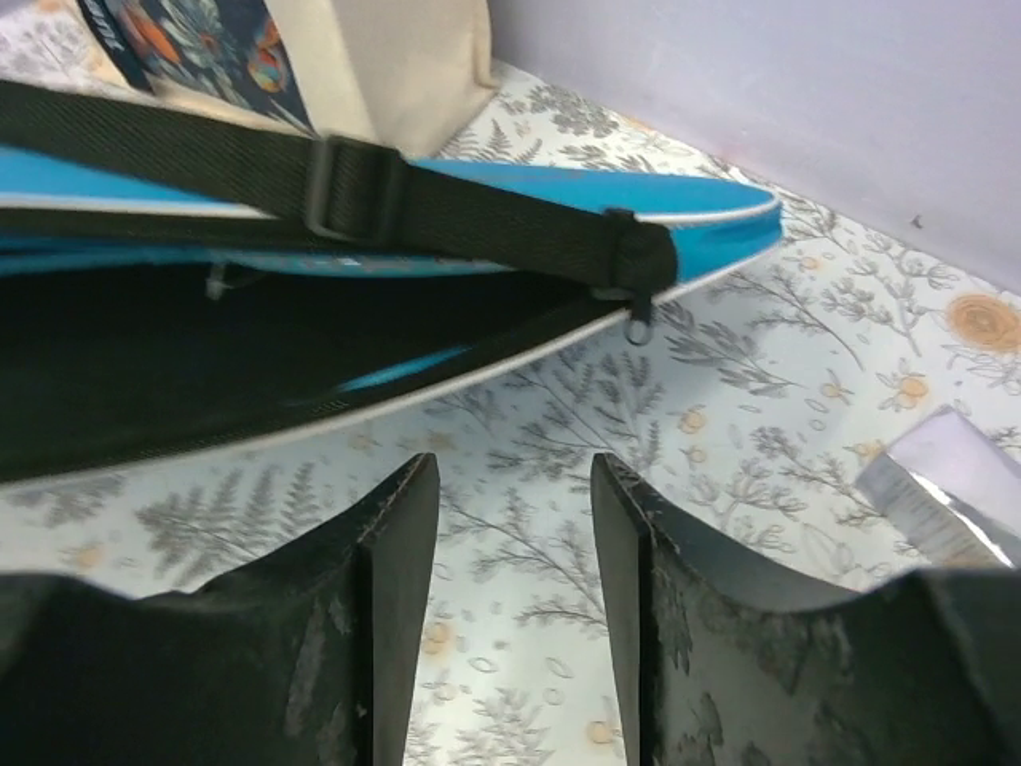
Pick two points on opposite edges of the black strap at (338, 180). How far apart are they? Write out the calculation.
Physical span ≈ 2.3 cm
Opposite edges: (328, 241), (345, 140)
Span in pixels = √((345 - 328)² + (241 - 140)²) = 102 px
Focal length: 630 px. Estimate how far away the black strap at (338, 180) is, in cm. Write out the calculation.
Distance = focal length · physical span / span in pixels = 630 · 2.3 / 102 = 14.2 cm
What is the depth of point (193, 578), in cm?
29.2
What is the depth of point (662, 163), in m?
0.425
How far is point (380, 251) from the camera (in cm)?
15.2
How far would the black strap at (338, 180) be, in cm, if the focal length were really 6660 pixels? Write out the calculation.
Distance = focal length · physical span / span in pixels = 6660 · 2.3 / 102 = 150.2 cm
